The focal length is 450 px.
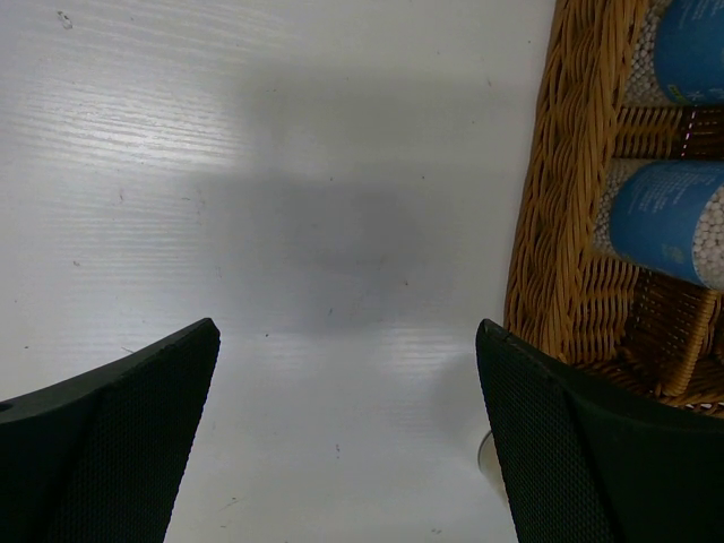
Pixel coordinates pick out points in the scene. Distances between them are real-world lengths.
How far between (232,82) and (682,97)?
226 millimetres

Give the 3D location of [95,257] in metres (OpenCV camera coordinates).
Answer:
(-0.141, -0.010, 0.233)

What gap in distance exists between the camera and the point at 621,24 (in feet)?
0.639

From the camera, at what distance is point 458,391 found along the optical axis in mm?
313

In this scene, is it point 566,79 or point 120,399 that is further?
point 566,79

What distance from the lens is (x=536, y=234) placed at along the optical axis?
10.48 inches

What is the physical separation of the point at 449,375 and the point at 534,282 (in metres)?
0.088

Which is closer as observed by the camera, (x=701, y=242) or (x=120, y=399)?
(x=120, y=399)

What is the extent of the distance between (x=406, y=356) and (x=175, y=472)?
195 millimetres

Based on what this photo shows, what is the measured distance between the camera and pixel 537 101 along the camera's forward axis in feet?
0.855

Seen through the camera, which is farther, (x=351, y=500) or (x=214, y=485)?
(x=351, y=500)

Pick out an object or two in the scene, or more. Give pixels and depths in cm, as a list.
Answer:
- blue bottle [688,51]: 20.1 cm
- basket [554,226]: 24.2 cm
- bare table [283,170]: 24.1 cm

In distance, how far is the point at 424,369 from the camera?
301mm

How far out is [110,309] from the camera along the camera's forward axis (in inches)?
9.57

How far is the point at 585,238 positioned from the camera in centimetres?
22.8

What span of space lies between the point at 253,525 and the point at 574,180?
302mm

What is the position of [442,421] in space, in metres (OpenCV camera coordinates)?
(0.058, 0.104, 0.318)

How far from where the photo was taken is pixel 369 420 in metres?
0.303
